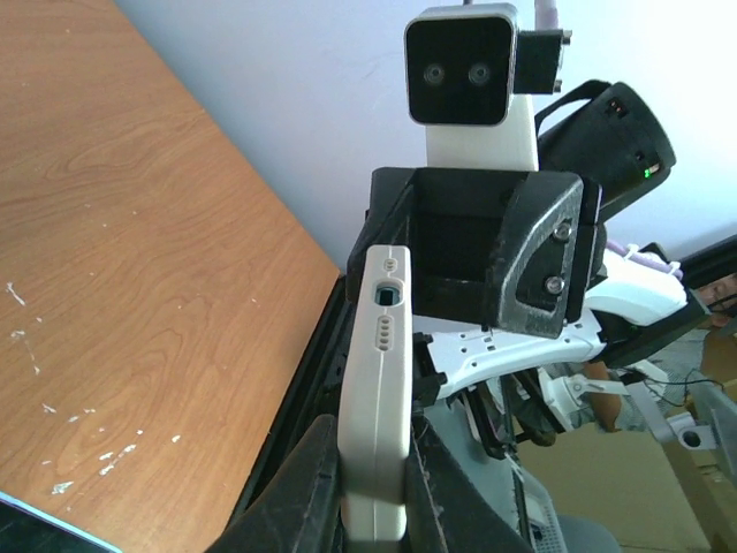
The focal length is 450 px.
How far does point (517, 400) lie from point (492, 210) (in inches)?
55.49

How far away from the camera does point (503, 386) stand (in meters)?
1.073

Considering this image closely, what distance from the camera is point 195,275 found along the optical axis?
0.489m

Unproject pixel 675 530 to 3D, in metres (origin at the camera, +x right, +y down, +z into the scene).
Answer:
(1.888, 1.535, 2.711)

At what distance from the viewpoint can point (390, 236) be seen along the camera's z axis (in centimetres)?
16.4

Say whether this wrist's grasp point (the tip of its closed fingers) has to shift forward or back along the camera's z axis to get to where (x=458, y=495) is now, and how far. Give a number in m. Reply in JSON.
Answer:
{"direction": "back", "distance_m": 0.035}

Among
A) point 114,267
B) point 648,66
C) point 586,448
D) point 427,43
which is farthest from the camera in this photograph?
point 586,448

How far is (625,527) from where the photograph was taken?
9.155ft

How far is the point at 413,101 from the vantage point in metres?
0.189

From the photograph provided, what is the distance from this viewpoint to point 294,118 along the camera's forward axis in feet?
2.303

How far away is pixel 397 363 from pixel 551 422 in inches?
62.00

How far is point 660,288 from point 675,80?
36.3 cm

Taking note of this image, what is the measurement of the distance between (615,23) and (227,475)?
2.300 ft

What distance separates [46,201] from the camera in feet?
1.274

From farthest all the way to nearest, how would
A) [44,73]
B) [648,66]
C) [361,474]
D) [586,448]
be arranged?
[586,448] → [648,66] → [44,73] → [361,474]

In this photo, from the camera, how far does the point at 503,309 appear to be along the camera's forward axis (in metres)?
0.129

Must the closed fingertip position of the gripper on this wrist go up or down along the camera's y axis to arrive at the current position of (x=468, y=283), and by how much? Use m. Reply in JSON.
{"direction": "up", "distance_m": 0.032}

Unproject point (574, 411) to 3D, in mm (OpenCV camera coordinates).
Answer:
(669, 428, 1431)

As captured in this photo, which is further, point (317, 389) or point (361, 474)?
point (317, 389)

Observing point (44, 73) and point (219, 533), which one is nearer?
point (219, 533)

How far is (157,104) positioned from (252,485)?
1.589 ft

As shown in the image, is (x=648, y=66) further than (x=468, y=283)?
Yes

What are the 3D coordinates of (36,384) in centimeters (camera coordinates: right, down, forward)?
(-23.0, 7.5, 31.2)

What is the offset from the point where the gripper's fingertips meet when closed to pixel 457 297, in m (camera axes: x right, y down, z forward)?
(0.040, -0.026, 0.106)

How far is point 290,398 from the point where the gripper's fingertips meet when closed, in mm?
439

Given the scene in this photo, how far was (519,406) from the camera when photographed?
4.830 ft

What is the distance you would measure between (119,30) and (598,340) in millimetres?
714
